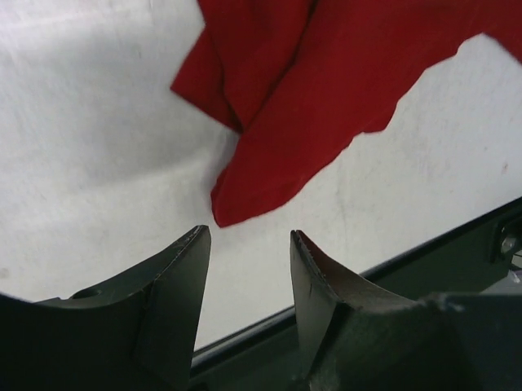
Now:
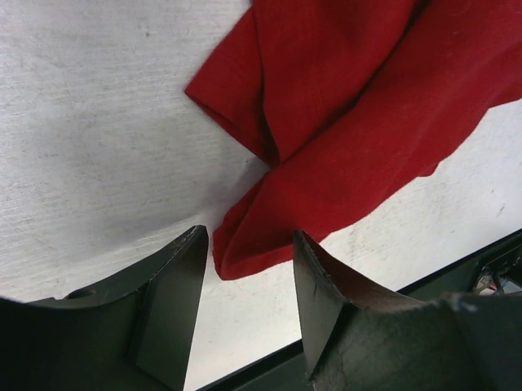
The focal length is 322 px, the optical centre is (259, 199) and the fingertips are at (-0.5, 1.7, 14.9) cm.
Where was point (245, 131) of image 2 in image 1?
[219, 111]
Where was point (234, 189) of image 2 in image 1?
[219, 156]
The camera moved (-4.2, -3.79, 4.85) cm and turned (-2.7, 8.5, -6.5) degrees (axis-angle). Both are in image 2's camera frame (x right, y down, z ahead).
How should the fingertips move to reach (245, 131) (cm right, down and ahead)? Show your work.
In image 1: (219, 111)
Lens distortion: small
Without the rotation = (219, 111) rotated by (2.7, -8.5, 6.5) degrees = (180, 85)
Parallax in x = 180 − 245 = -65 px
Pixels from centre = 180 − 259 = -79 px
Depth = (focal length × move right − pixels from centre × move ahead) ÷ parallax = (322 × (-4.2) − (-79) × 4.85) ÷ (-65) = (-1352.4 − (-383.15)) ÷ (-65) = -969.25 ÷ (-65) = 14.9 cm
Right of the camera = (x − centre x) × depth ÷ focal length = (245 − 259) × 14.9 ÷ 322 = -0.6 cm
Down from the camera = (y − centre y) × depth ÷ focal length = (131 − 199) × 14.9 ÷ 322 = -3.1 cm
Offset = (right, down, depth) − fingertips = (-0.6, -3.1, 14.9) − (-0.5, 1.7, 14.9) = (-0.1, -4.8, 0.0) cm
Between the fingers? no
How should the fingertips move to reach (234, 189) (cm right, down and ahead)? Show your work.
In image 1: (219, 156)
Lens distortion: small
Without the rotation = (219, 156) rotated by (2.7, -8.5, 6.5) degrees = (175, 132)
Parallax in x = 175 − 234 = -59 px
Pixels from centre = 175 − 259 = -84 px
Depth = (focal length × move right − pixels from centre × move ahead) ÷ parallax = (322 × (-4.2) − (-84) × 4.85) ÷ (-59) = (-1352.4 − (-407.4)) ÷ (-59) = -945 ÷ (-59) = 16.0 cm
Right of the camera = (x − centre x) × depth ÷ focal length = (234 − 259) × 16.0 ÷ 322 = -1.2 cm
Down from the camera = (y − centre y) × depth ÷ focal length = (189 − 199) × 16.0 ÷ 322 = -0.5 cm
Offset = (right, down, depth) − fingertips = (-1.2, -0.5, 16.0) − (-0.5, 1.7, 14.9) = (-0.7, -2.2, 1.1) cm
Between the fingers? no
